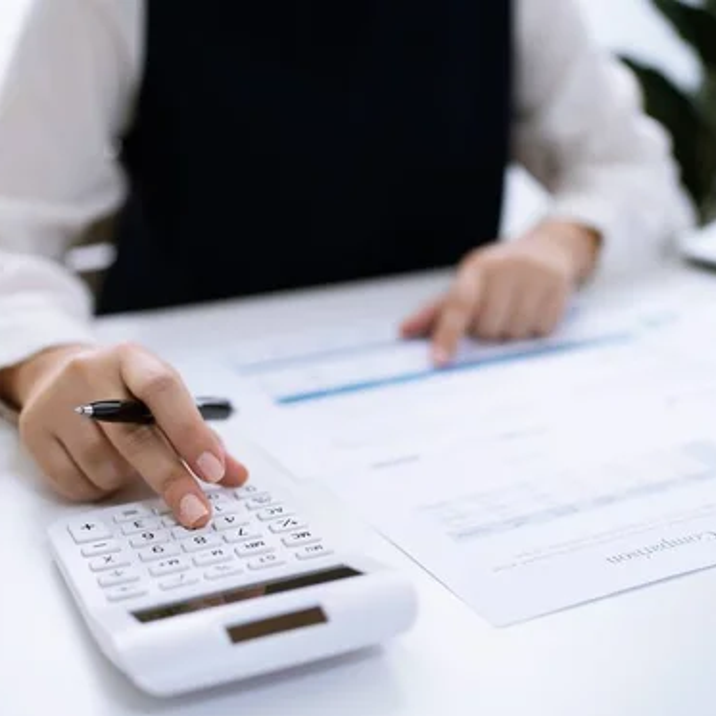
Question: Compute the real length of the calculator display screen at x=244, y=594. Reply in plain English.
Answer: My estimate is 3.5 inches.

Question: Need depth of the calculator display screen at x=244, y=594 from the camera. Reply in plain English.
Answer: Roughly 24.1 inches.

Question: At what distance from the camera does the black pen at x=144, y=411 appear? Reply in plain English.
Answer: About 28.0 inches from the camera.

